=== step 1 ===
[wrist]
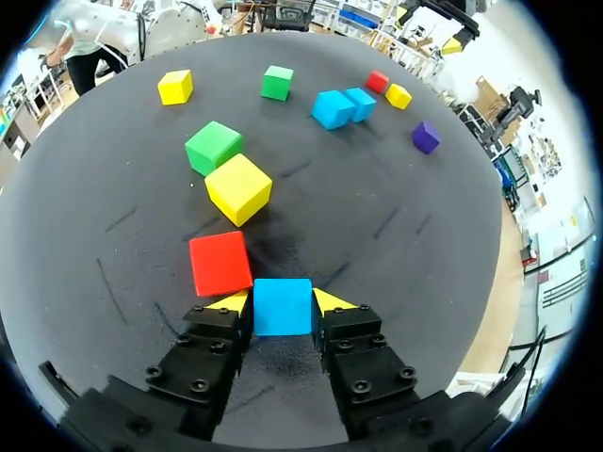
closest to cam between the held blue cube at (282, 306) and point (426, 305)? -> held blue cube at (282, 306)
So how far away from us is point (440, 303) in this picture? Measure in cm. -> 13.9
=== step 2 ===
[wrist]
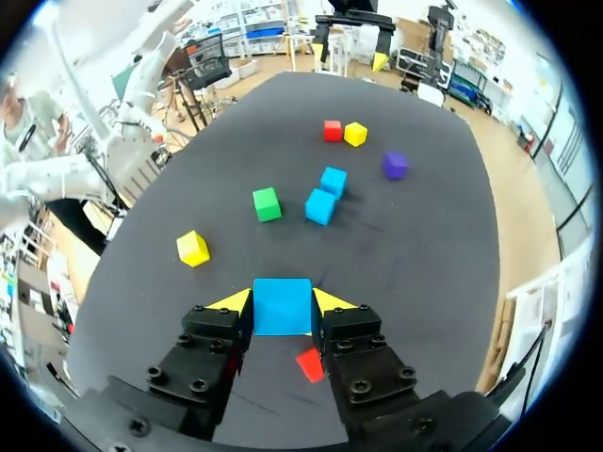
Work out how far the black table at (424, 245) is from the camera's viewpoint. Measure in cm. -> 22.2
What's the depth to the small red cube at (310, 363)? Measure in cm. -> 15.4
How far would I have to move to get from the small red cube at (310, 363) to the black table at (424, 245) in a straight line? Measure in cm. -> 20.4
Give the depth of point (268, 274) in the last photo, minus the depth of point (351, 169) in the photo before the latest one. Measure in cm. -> 5.7
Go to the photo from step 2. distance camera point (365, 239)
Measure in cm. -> 23.9
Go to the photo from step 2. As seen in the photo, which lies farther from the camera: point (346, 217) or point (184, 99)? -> point (184, 99)
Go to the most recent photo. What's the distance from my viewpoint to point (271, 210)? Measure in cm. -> 25.2
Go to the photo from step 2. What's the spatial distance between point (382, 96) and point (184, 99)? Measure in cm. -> 161.9
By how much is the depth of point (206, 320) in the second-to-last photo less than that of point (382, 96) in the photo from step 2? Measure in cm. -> 37.2
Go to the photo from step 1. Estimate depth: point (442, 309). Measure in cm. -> 13.7
